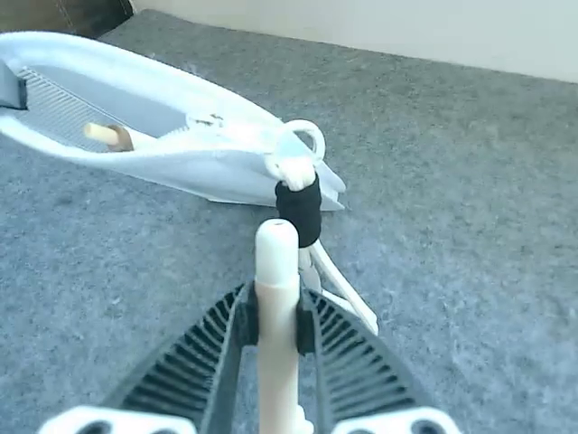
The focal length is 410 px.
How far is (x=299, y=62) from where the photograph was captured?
506 mm

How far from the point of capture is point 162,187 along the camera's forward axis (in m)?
0.39

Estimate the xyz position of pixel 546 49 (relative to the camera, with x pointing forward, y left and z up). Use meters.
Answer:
(0.392, -0.237, 0.162)

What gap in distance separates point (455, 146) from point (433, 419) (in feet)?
1.08

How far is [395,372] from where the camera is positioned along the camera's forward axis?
90 mm

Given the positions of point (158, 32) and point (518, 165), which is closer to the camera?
point (518, 165)

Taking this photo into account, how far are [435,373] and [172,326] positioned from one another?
17.7 cm

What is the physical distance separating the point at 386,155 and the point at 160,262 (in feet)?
0.71

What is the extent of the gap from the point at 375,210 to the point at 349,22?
0.28 m

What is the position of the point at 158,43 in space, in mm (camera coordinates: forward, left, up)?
(610, 212, 259)

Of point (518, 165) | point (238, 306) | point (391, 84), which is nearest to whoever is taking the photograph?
point (238, 306)

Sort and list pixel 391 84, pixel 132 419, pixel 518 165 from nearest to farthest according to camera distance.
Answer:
pixel 132 419 → pixel 518 165 → pixel 391 84

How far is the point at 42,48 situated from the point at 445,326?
0.26m

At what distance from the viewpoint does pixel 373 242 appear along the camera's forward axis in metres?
0.31

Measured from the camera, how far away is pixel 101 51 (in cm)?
17.9

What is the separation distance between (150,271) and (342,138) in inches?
8.38

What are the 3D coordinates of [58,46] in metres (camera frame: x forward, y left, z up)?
(0.178, 0.106, 0.075)

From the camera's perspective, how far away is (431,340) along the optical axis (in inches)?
10.03

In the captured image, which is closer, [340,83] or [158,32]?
[340,83]

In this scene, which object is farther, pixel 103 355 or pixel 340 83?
pixel 340 83

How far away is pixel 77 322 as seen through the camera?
303 mm

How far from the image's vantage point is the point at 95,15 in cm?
66.5

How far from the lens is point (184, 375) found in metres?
0.09
